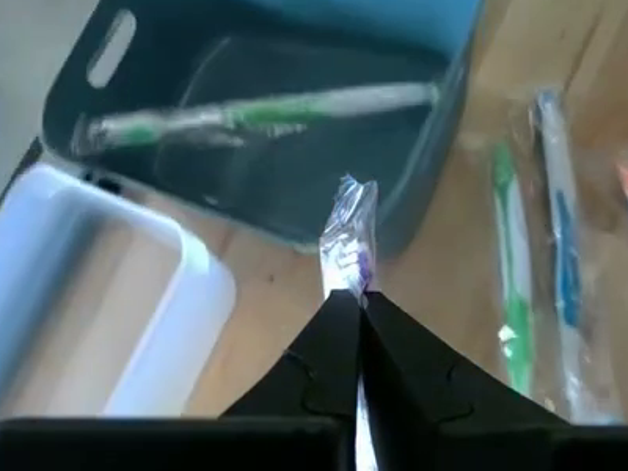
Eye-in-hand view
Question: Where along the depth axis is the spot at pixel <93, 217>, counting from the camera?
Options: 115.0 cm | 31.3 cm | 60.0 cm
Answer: 31.3 cm

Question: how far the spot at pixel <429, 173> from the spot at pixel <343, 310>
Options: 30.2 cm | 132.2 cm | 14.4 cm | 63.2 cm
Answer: 14.4 cm

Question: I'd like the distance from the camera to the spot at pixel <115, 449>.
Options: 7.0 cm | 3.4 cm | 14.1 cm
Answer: 3.4 cm

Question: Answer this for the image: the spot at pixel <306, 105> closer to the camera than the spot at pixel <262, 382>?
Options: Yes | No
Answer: No

